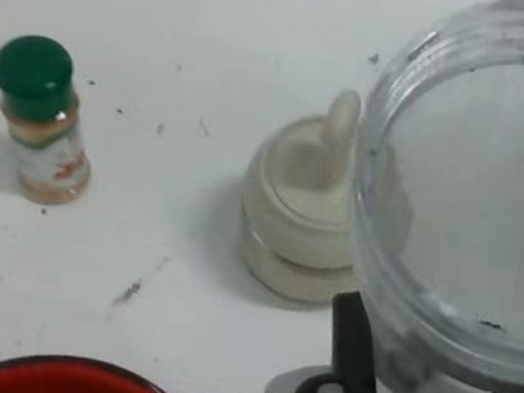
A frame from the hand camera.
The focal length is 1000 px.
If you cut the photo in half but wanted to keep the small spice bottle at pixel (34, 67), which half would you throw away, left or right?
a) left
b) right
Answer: b) right
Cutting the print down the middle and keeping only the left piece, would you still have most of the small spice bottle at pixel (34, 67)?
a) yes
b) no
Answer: a) yes
